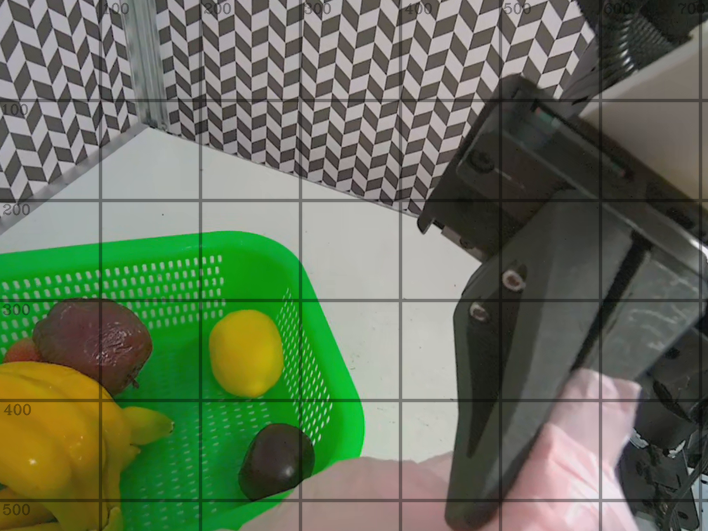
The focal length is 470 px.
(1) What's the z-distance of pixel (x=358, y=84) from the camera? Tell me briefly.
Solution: Pixel (x=358, y=84) sits about 68.7 cm away.
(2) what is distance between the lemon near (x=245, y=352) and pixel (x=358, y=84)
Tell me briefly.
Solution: Close to 42.6 cm.
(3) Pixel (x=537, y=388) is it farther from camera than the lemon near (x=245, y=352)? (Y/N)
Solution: N
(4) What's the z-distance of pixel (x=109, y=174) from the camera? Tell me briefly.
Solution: It's about 65.7 cm away.
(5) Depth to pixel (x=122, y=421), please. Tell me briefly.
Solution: It's 35.7 cm away.
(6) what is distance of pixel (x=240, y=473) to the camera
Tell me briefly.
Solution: Its depth is about 37.0 cm.
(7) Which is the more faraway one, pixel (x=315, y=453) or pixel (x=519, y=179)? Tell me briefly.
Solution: Looks like pixel (x=315, y=453).
